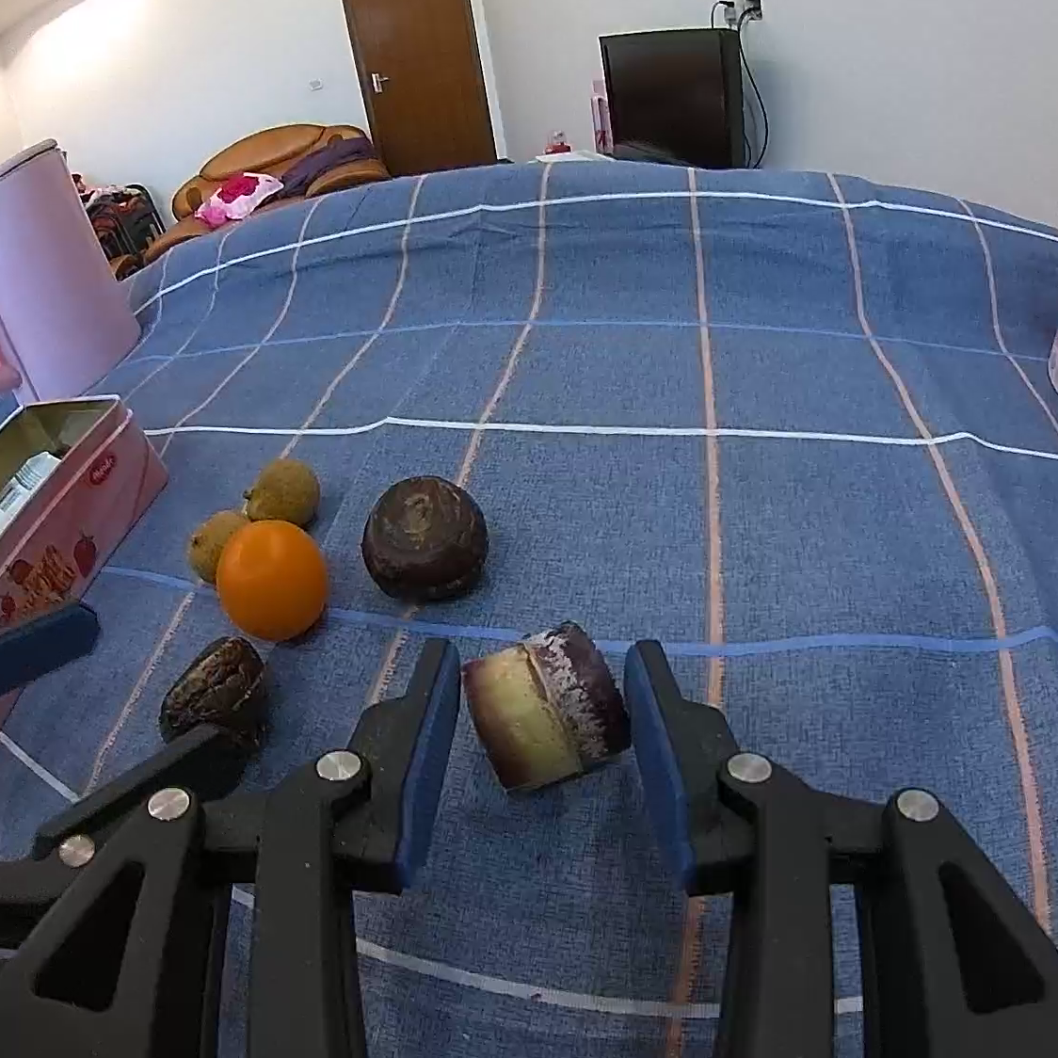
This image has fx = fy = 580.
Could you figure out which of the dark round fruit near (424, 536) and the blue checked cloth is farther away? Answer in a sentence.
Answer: Of the dark round fruit near (424, 536) and the blue checked cloth, the more distant from the viewpoint is the blue checked cloth.
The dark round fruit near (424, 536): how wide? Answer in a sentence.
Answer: The dark round fruit near (424, 536) is approximately 3.7 centimetres in width.
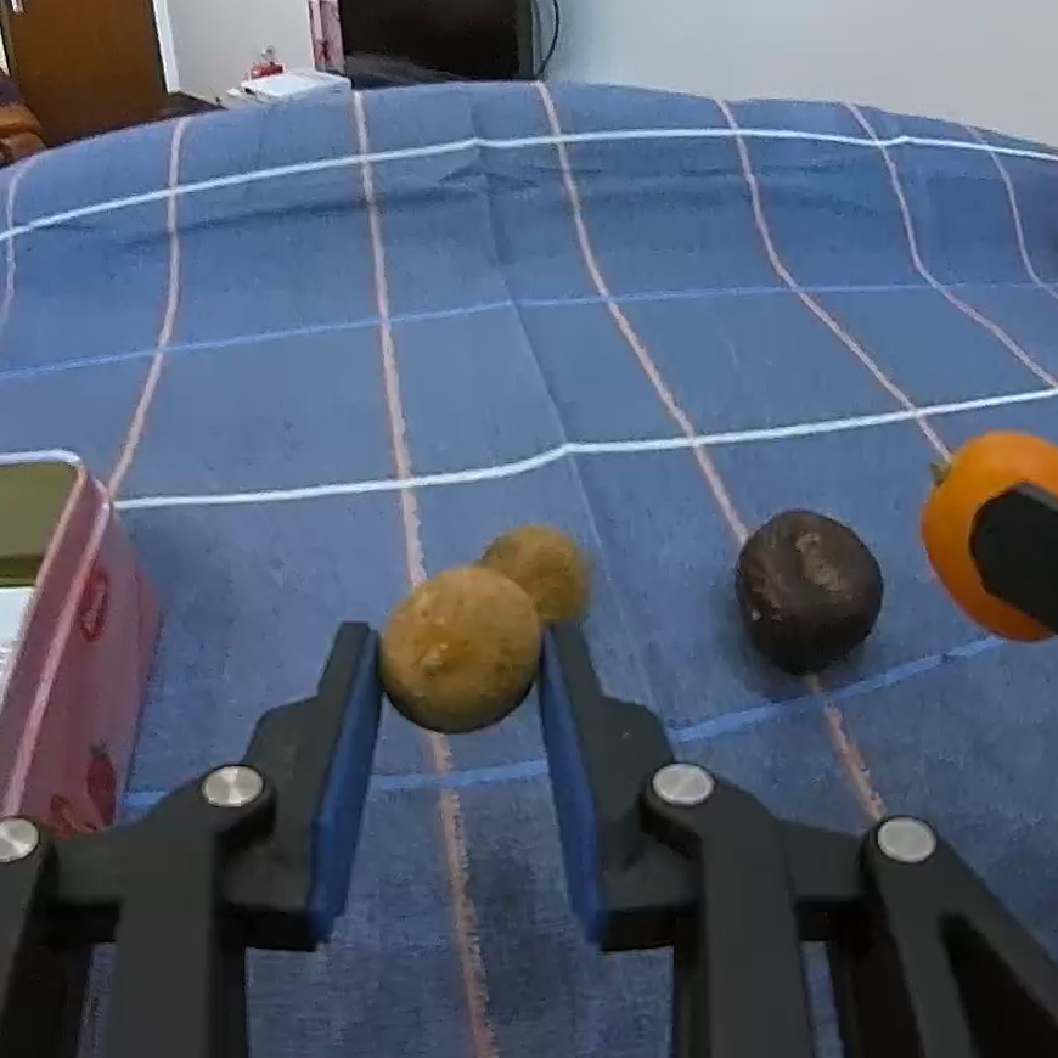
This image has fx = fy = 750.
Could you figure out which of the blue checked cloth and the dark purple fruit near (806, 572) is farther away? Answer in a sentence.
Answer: Of the blue checked cloth and the dark purple fruit near (806, 572), the more distant from the viewpoint is the blue checked cloth.
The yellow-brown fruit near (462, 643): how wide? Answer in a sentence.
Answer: The yellow-brown fruit near (462, 643) is approximately 2.4 centimetres in width.
